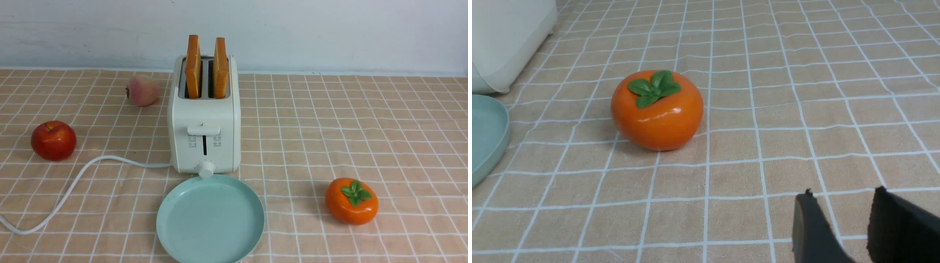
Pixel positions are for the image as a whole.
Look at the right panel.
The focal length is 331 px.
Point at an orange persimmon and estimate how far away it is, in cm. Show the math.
Position in the image: (657, 109)
Endpoints: (611, 110), (703, 110)
Size in the image = 703 − 611 = 92 px
Actual size ≈ 8.4 cm
Distance from the camera = focal length × actual size / size in the image = 331 × 8.4 / 92 = 30.2 cm
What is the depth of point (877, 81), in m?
0.375
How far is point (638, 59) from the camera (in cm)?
47.6
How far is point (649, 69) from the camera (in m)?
0.454
